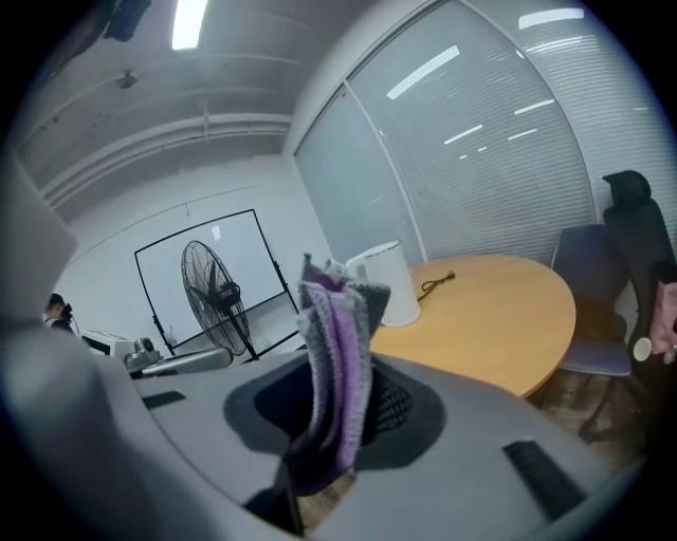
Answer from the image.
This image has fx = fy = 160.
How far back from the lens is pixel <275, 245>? about 1.74 m
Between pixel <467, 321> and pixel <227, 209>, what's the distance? about 2.15 m
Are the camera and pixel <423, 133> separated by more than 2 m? no
